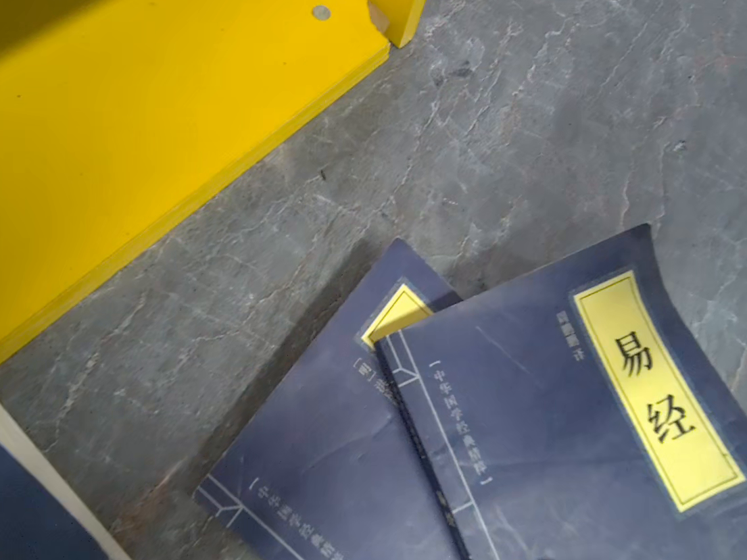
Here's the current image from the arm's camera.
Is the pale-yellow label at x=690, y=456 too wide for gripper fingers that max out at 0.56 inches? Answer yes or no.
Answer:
Yes
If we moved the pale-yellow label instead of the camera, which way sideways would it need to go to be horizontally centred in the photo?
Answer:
Left
